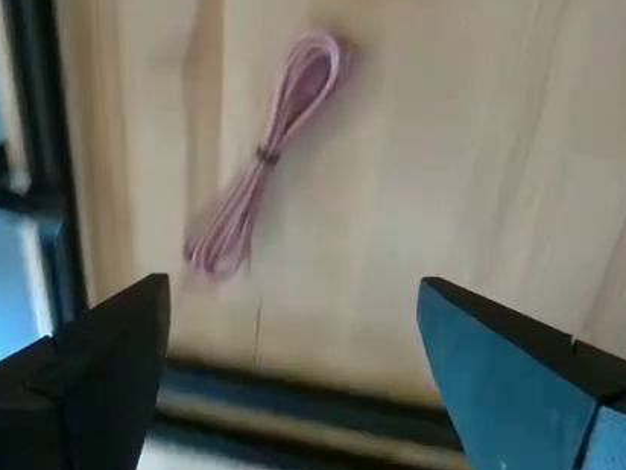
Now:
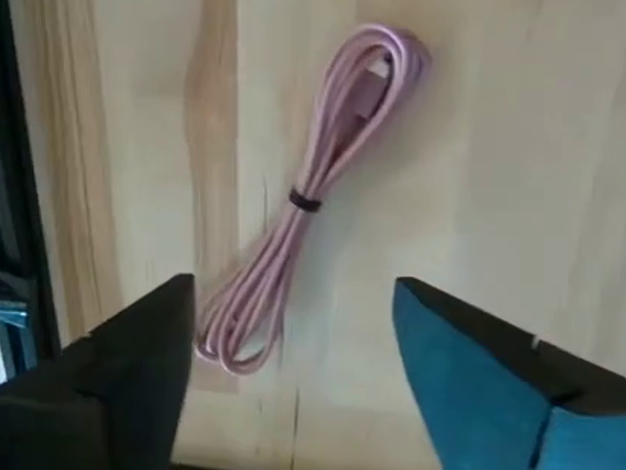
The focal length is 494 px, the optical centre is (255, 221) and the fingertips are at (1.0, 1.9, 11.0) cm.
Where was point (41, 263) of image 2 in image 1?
[70, 184]
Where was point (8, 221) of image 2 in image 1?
[49, 153]
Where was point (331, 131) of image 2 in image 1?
[286, 105]
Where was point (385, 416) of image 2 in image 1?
[329, 320]
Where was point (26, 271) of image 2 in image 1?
[59, 190]
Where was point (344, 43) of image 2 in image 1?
[297, 42]
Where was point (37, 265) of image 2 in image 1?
[67, 185]
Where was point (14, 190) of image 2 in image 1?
[54, 128]
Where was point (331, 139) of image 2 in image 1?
[286, 112]
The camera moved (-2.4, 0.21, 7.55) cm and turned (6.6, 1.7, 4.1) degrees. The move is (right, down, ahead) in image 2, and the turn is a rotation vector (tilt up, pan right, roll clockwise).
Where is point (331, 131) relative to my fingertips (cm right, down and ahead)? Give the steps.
Match in image 1: (286, 105)
Lens distortion: small
Without the rotation = (286, 105) rotated by (-6.6, -1.7, -4.1) degrees = (265, 162)
Shift in x = 265 − 331 = -66 px
Pixels from centre = 265 − 255 = 10 px
Depth = (focal length × move right − pixels from centre × move ahead) / shift = (494 × (-2.4) − 10 × 7.55) / (-66) = (-1185.6 − 75.5) / (-66) = -1261.1 / (-66) = 19.1 cm
Right of the camera = (x − centre x) × depth / focal length = (331 − 255) × 19.1 / 494 = 2.9 cm
Down from the camera = (y − centre y) × depth / focal length = (131 − 221) × 19.1 / 494 = -3.5 cm
Offset = (right, down, depth) − fingertips = (2.9, -3.5, 19.1) − (1.0, 1.9, 11.0) = (1.9, -5.4, 8.1) cm
Is that point where the fingertips would close? no
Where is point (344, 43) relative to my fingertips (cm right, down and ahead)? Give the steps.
Match in image 1: (297, 42)
Lens distortion: small
Without the rotation = (297, 42) rotated by (-6.6, -1.7, -4.1) degrees = (271, 102)
Shift in x = 271 − 344 = -73 px
Pixels from centre = 271 − 255 = 16 px
Depth = (focal length × move right − pixels from centre × move ahead) / shift = (494 × (-2.4) − 16 × 7.55) / (-73) = (-1185.6 − 120.8) / (-73) = -1306.4 / (-73) = 17.9 cm
Right of the camera = (x − centre x) × depth / focal length = (344 − 255) × 17.9 / 494 = 3.2 cm
Down from the camera = (y − centre y) × depth / focal length = (43 − 221) × 17.9 / 494 = -6.4 cm
Offset = (right, down, depth) − fingertips = (3.2, -6.4, 17.9) − (1.0, 1.9, 11.0) = (2.2, -8.3, 6.9) cm
Is that point where the fingertips would close? no
